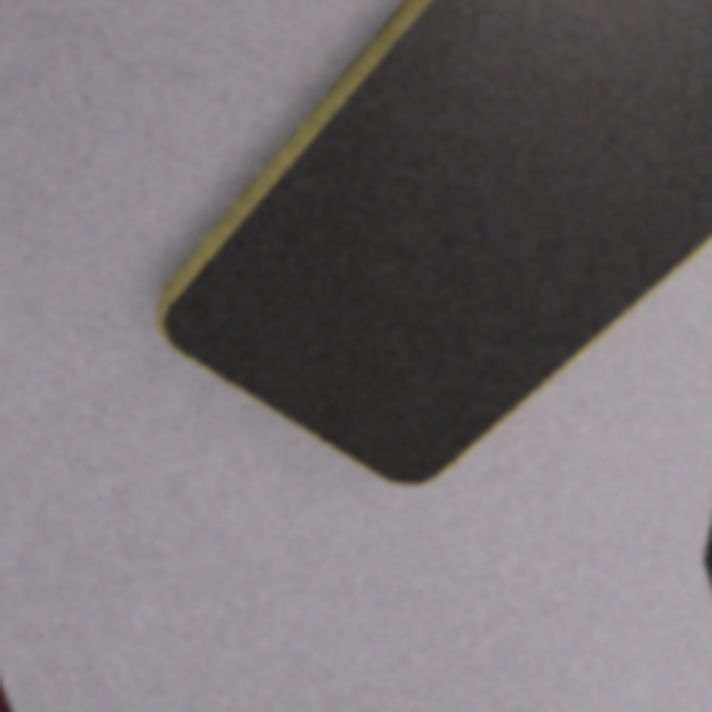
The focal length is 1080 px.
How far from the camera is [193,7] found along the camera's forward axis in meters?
0.182

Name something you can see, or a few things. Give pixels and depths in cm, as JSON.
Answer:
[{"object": "phone", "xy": [579, 92], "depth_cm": 17.9}]

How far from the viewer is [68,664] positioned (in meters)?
0.286

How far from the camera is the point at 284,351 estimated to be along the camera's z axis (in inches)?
8.41

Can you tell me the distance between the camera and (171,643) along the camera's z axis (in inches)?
11.01
